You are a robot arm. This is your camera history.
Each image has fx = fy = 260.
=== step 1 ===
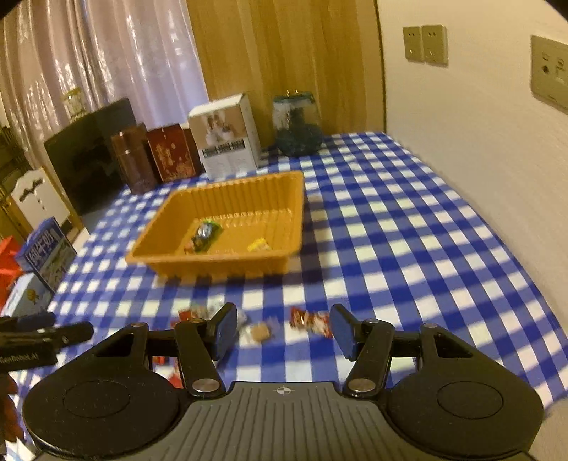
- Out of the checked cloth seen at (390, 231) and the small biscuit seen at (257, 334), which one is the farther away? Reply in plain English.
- In terms of distance to the camera, between the checked cloth seen at (390, 231) and the small biscuit seen at (257, 334) the larger belongs to the checked cloth.
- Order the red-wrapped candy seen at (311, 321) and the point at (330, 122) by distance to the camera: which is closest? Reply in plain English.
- Comparing the red-wrapped candy seen at (311, 321) with the point at (330, 122), the nearer to the camera is the red-wrapped candy seen at (311, 321).
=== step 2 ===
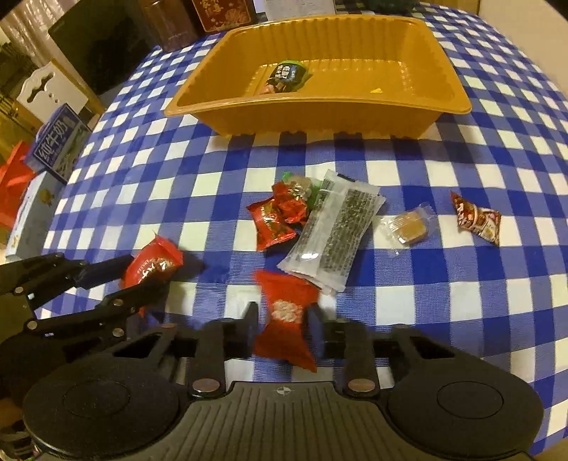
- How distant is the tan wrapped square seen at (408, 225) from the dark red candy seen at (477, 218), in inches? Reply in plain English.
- distance from the dark red candy seen at (477, 218) to the tan wrapped square seen at (408, 225) is roughly 2.3 inches
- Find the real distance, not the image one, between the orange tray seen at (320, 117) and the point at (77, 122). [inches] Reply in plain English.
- As the crow flies, the orange tray seen at (320, 117) to the point at (77, 122) is 35.5 inches.
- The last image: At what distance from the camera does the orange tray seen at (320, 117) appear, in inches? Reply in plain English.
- Measured from the camera, the orange tray seen at (320, 117) is 8.5 inches away.
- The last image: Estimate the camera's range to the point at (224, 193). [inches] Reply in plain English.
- From where the picture was taken, the point at (224, 193) is about 9.4 inches away.
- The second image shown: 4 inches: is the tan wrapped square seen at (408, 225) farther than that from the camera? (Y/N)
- Y
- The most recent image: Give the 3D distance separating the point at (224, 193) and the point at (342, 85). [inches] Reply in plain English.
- The distance of the point at (224, 193) from the point at (342, 85) is about 7.7 inches.
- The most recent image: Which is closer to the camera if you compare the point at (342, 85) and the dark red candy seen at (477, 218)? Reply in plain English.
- Looking at the point at (342, 85) and the dark red candy seen at (477, 218), what sits nearer the lens is the dark red candy seen at (477, 218).
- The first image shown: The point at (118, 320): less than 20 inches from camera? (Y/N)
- Y
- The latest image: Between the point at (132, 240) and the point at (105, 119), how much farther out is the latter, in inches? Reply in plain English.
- With the point at (132, 240) set to zero depth, the point at (105, 119) sits at 5.1 inches.
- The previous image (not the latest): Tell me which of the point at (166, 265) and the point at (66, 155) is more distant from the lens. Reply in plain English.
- Seen from the camera, of the point at (166, 265) and the point at (66, 155) the further one is the point at (66, 155).
